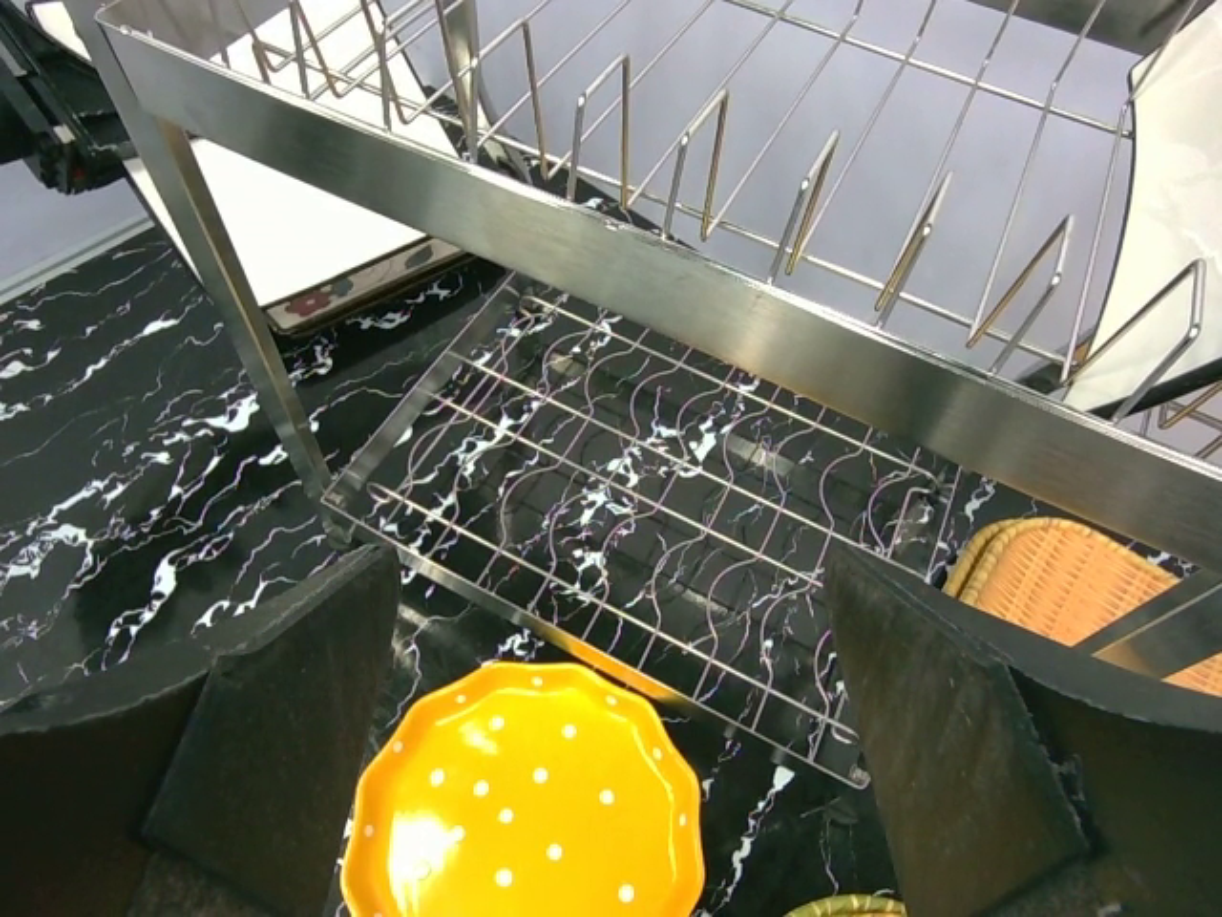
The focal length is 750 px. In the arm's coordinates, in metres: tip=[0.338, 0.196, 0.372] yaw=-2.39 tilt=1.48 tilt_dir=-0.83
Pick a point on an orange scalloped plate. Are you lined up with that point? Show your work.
Orange scalloped plate: pixel (531, 791)
Spot straight below the gripper: (568, 836)
Error right in the picture: about -0.022 m
Error up in the picture: about 0.025 m
Picture right, in the arm's axes = (cos(yaw), sin(yaw)) = (cos(-2.39), sin(-2.39)) = (-0.731, -0.683)
Picture up, in the arm's axes = (-sin(yaw), cos(yaw)) = (0.683, -0.731)
Move = error right * picture right + error up * picture up = -0.022 * (-0.731, -0.683) + 0.025 * (0.683, -0.731) = (0.033, -0.003) m
New position = tip + move = (0.338, 0.196) + (0.033, -0.003) = (0.371, 0.193) m
Length of the move = sqrt(0.033^2 + (-0.003)^2) = 0.033 m
Lined up (within 0.02 m)? 0.033 >= 0.02, so no
